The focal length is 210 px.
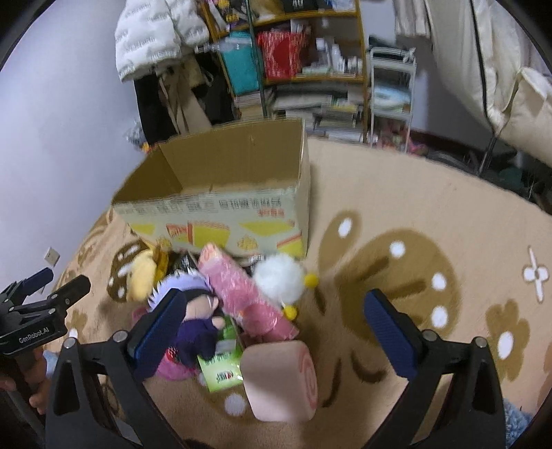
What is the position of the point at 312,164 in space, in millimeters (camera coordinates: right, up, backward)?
(67, 116, -370)

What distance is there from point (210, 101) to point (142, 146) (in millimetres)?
483

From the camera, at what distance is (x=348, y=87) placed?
31.81 inches

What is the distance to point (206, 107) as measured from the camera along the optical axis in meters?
1.035

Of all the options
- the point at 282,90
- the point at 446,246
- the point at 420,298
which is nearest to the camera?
the point at 420,298

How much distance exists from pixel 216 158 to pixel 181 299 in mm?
271

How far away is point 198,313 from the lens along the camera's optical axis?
192 mm

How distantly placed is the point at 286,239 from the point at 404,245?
155mm

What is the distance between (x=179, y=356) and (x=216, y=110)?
126.0 centimetres

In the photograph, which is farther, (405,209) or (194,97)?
(194,97)

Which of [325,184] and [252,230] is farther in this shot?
[325,184]

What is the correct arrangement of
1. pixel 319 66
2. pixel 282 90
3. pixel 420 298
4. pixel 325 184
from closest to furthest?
1. pixel 420 298
2. pixel 325 184
3. pixel 319 66
4. pixel 282 90

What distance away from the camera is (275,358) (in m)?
0.146

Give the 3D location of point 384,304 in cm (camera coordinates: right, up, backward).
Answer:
(5.0, -3.4, -8.3)

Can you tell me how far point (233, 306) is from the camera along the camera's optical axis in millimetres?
205

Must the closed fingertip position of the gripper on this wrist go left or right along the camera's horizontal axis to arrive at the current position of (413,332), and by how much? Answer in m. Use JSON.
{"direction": "right", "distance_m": 0.052}

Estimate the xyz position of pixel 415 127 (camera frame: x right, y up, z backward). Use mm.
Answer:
(843, 607, -965)

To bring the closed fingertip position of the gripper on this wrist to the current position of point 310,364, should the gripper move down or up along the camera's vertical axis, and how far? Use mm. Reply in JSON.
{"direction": "down", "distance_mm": 83}

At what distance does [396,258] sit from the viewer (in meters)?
0.230

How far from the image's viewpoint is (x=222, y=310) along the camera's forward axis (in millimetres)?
210

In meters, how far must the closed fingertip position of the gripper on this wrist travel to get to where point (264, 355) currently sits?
0.070

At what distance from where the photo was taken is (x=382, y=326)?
7.9 centimetres

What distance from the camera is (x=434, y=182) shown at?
0.953ft

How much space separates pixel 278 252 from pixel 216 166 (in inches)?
7.27

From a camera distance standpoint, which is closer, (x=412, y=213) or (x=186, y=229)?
(x=186, y=229)

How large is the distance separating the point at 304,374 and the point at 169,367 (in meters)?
0.144

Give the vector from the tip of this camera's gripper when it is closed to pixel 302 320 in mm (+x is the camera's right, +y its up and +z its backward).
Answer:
(29, -62, -85)
